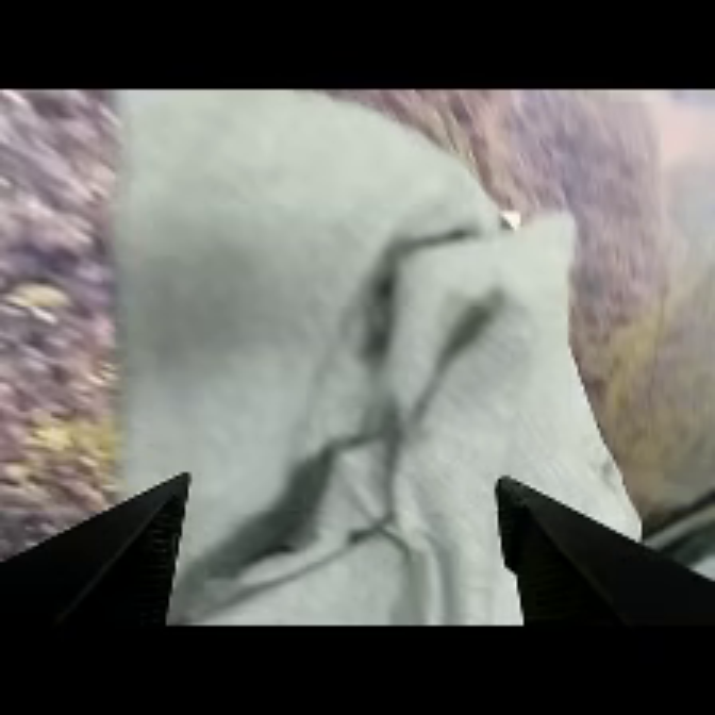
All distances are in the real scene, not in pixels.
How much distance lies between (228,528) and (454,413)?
0.340 feet

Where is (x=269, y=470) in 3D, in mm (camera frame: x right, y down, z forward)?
(-27, 42, 320)

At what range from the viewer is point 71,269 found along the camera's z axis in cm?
25.4

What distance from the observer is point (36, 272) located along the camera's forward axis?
9.71 inches

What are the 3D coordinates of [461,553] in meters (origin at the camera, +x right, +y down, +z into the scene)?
(0.051, 0.073, 0.306)

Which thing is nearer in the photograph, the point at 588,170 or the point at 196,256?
the point at 196,256

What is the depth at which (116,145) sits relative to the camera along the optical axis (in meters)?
0.25

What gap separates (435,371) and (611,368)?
0.20m

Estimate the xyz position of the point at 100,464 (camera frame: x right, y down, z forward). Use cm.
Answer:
(-8.4, 3.4, 27.6)

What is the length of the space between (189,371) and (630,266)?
29.1 centimetres

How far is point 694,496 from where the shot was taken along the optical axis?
1.920ft

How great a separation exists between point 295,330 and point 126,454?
0.08 m

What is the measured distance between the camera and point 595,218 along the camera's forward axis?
16.64 inches

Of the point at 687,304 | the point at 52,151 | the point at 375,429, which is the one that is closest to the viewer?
the point at 52,151

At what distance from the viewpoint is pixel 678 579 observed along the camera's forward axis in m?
0.08

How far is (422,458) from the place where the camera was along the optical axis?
0.30 metres

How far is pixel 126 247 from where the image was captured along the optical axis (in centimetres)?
26.3

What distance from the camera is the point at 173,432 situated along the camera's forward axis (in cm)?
29.1

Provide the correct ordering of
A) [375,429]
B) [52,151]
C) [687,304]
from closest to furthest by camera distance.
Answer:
[52,151]
[375,429]
[687,304]

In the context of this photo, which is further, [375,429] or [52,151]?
[375,429]

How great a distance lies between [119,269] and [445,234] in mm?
143

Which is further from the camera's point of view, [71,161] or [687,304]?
[687,304]
